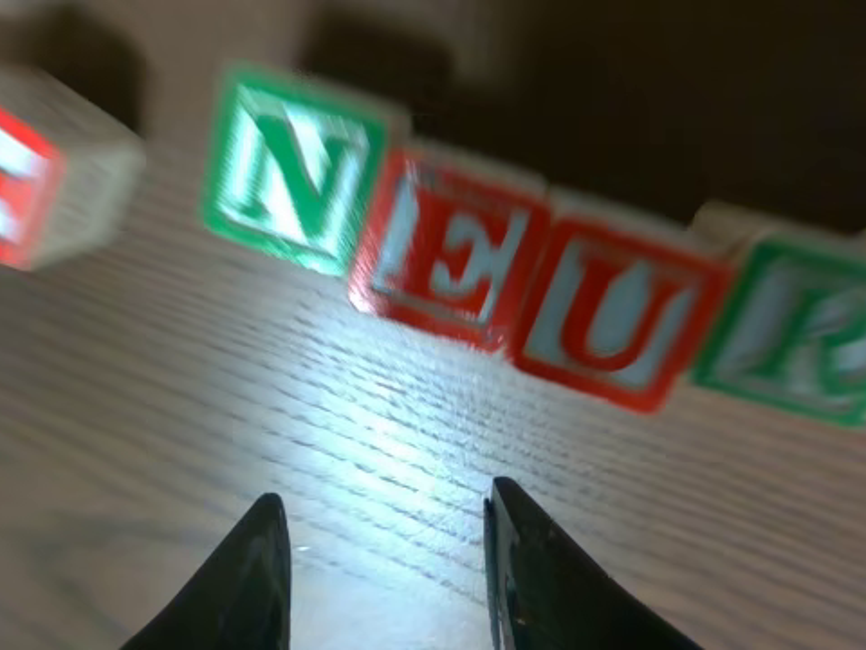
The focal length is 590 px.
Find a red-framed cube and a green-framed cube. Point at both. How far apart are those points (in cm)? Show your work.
Red-framed cube: pixel (459, 213), depth ≈ 10.0 cm
Green-framed cube: pixel (829, 316), depth ≈ 9.4 cm
Offset across the image ≈ 6.2 cm
Depth offset = 10.0 - 9.4 = 0.6 cm
Straight-line distance = √(offset across the image² + depth offset²) = √(6.2² + 0.6²) = 6.2 cm
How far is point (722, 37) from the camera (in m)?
0.11
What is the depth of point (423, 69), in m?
0.12
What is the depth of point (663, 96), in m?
0.12
